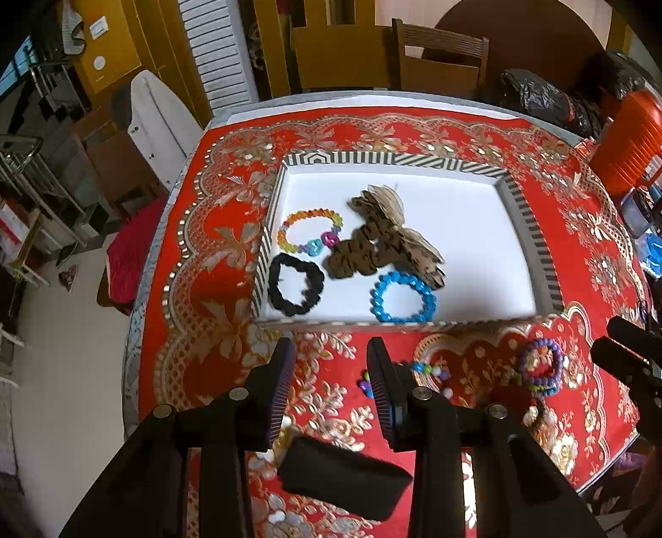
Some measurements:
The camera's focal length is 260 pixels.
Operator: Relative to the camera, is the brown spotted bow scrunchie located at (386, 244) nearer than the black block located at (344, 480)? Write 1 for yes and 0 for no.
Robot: 0
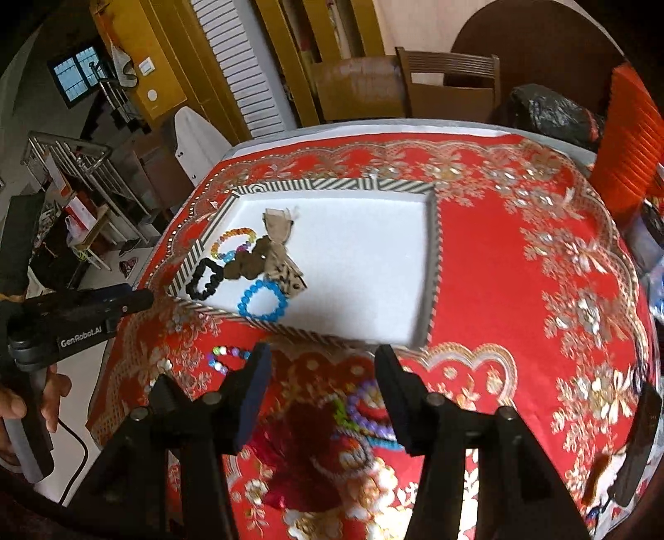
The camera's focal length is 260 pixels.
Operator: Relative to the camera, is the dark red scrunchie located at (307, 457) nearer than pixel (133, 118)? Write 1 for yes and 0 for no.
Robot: 1
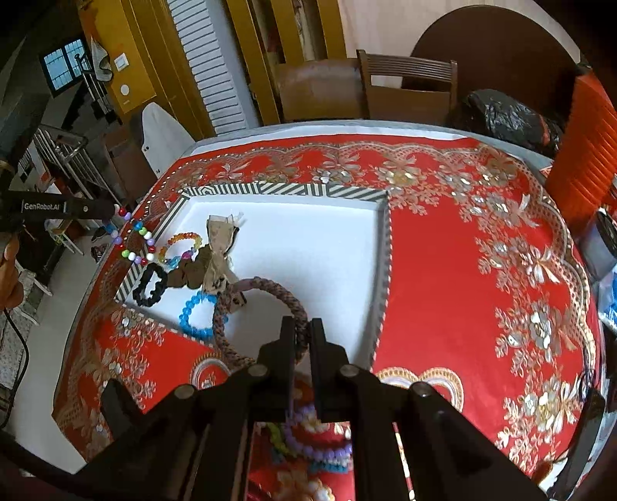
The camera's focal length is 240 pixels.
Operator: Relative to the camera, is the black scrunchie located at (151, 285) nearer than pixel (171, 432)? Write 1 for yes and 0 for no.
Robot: 0
